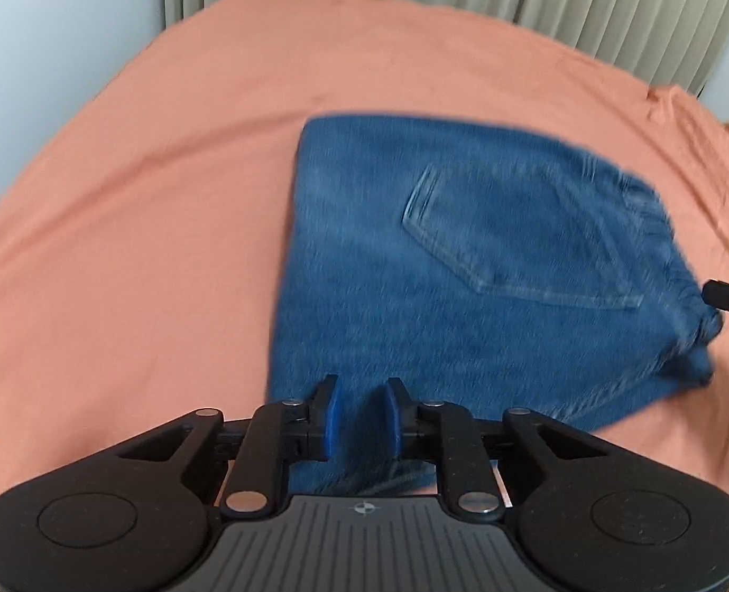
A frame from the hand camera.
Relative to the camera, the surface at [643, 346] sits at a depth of 0.178 m.
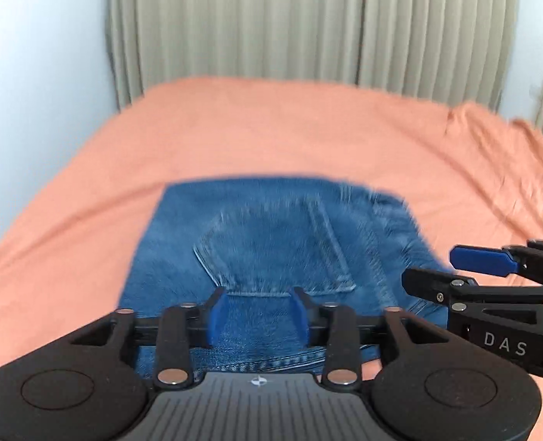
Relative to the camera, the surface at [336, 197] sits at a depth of 0.327 m.
